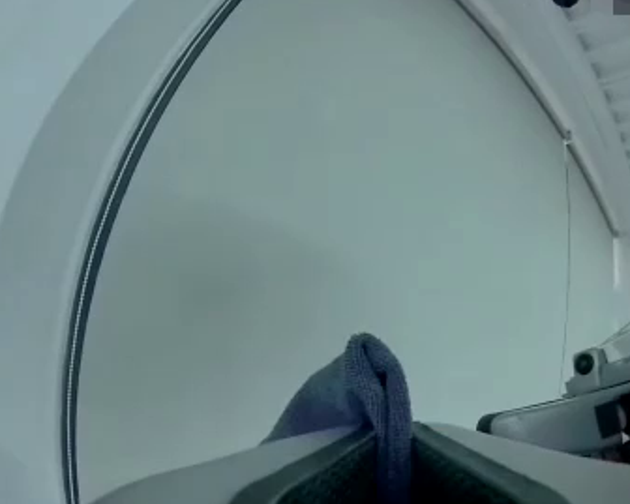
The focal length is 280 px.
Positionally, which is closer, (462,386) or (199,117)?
(199,117)

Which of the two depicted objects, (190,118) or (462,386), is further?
(462,386)

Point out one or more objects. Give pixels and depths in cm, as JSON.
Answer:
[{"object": "cloth", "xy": [375, 418], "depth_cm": 8.7}]

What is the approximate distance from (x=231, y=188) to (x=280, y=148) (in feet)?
0.404

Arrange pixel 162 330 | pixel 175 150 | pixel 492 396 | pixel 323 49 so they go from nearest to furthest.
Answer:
pixel 162 330 → pixel 175 150 → pixel 323 49 → pixel 492 396

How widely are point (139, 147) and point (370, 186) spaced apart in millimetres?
444

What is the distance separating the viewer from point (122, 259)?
1.342 feet

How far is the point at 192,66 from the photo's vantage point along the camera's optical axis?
0.488 meters

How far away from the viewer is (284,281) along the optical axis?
0.506m

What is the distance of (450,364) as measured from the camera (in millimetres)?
650

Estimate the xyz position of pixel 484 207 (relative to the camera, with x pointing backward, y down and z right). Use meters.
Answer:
(-0.806, -0.159, 0.539)

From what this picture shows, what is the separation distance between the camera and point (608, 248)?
5.768ft

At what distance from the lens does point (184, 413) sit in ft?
1.318

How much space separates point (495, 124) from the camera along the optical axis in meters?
0.927

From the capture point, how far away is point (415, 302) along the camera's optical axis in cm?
62.5

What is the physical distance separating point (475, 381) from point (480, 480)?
83.0 centimetres

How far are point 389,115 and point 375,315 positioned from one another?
499 mm

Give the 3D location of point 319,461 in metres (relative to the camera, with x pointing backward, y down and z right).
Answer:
(-0.068, 0.059, -0.001)
